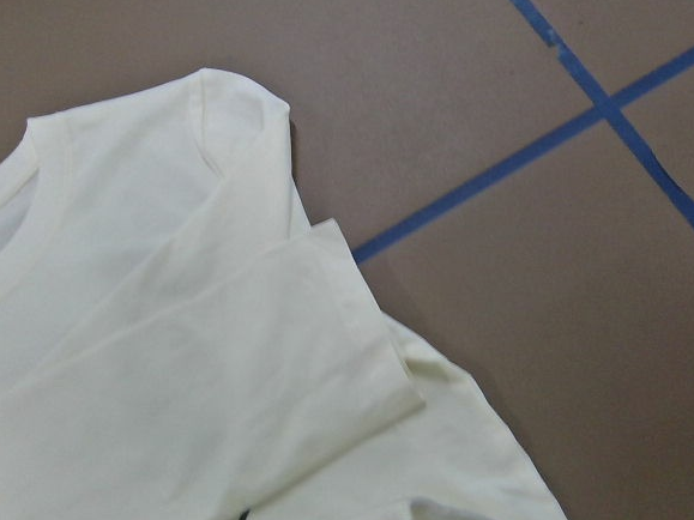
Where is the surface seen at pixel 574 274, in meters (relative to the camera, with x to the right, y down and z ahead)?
(0.129, 0.008, 0.310)

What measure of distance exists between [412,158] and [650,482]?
22.1 cm

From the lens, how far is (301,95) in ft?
1.230

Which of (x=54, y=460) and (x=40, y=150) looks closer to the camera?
(x=54, y=460)

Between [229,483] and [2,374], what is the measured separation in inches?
6.64

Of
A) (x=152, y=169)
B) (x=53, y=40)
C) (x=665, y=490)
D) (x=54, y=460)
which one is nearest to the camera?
(x=665, y=490)

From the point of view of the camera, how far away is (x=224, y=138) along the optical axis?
368 mm

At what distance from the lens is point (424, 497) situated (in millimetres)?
285

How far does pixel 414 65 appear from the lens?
0.364 metres

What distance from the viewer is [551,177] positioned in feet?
1.072

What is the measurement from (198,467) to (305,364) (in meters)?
0.082

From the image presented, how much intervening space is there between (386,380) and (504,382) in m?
0.065

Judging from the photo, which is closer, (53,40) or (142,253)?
(142,253)

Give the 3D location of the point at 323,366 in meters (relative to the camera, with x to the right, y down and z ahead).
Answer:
(-0.013, 0.059, 0.310)

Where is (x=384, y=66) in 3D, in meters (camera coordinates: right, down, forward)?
(0.025, -0.129, 0.368)

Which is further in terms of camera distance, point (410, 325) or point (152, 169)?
point (152, 169)

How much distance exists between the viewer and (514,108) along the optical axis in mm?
343

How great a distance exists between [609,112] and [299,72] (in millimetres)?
201

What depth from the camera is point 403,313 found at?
1.055 feet

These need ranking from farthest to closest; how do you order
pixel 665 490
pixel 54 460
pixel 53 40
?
pixel 53 40 → pixel 54 460 → pixel 665 490

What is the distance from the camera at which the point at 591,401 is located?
29.1cm

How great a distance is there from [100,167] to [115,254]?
0.067m

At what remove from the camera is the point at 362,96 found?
0.366 meters
